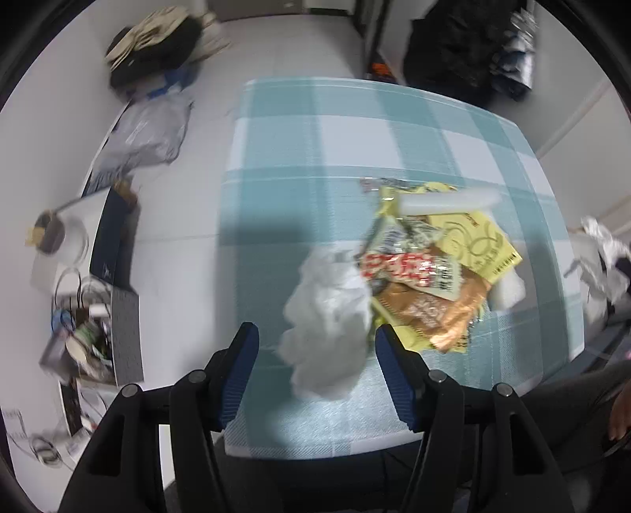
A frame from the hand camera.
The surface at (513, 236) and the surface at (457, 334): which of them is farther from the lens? The surface at (513, 236).
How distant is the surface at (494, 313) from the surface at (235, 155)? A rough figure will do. 0.27 m.
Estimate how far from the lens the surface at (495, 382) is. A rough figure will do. 0.15 m.
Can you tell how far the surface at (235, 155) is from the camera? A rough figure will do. 0.19 m.
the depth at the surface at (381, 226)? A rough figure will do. 0.16 m.
